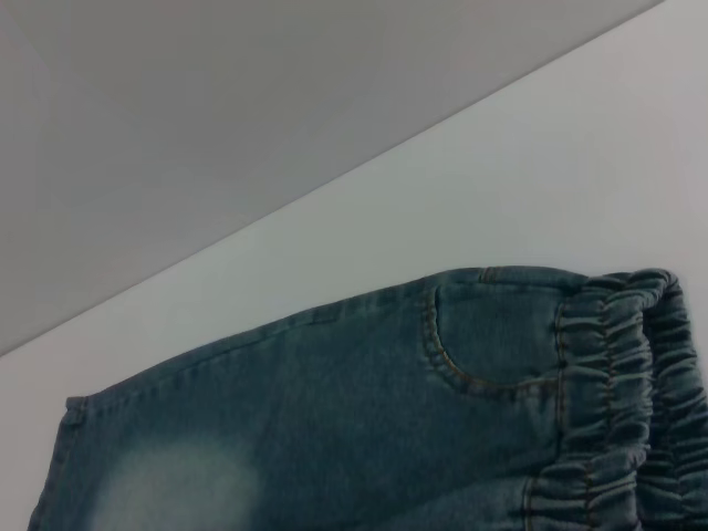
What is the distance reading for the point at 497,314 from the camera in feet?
1.173

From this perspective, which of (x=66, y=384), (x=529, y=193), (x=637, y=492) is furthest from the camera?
(x=66, y=384)

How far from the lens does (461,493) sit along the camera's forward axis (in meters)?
0.294

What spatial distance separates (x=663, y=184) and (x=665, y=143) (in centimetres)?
2.6

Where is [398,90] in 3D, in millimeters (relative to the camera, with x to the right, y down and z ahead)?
(25, -119, 453)

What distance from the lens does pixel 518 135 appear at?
430 mm

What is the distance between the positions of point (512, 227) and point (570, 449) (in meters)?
0.145

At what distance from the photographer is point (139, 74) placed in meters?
0.419

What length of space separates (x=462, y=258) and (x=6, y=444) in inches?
19.89

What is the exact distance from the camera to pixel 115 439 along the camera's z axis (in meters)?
0.531

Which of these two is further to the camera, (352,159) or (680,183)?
(352,159)

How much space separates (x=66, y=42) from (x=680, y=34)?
0.354 meters

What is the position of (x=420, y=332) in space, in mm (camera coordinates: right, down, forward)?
(34, 38, 385)

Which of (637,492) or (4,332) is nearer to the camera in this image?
(637,492)

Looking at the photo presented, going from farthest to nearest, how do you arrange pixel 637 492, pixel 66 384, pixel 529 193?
pixel 66 384, pixel 529 193, pixel 637 492

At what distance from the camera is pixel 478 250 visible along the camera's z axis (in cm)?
40.3

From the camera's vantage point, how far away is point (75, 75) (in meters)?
0.416

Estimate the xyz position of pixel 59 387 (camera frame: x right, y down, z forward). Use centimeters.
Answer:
(-28.7, 11.4, 64.2)

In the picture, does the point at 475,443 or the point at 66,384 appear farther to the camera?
the point at 66,384

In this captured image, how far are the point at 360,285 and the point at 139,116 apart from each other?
18.6cm

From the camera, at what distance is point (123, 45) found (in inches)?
15.69

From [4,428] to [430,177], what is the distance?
502mm

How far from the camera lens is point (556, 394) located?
0.313 meters
